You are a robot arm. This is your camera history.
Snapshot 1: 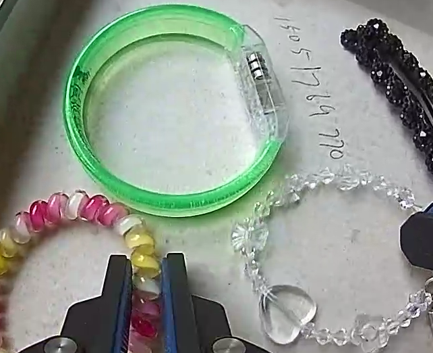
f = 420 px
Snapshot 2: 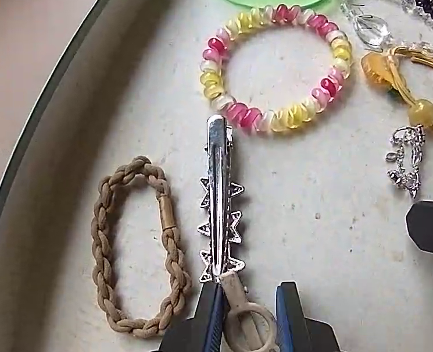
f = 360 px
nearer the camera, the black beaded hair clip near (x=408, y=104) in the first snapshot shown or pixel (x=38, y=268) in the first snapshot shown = pixel (x=38, y=268) in the first snapshot shown
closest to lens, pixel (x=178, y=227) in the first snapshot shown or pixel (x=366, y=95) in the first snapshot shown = pixel (x=178, y=227) in the first snapshot shown
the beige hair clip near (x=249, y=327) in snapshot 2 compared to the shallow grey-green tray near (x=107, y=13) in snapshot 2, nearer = the beige hair clip
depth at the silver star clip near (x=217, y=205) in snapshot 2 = 0.133 metres
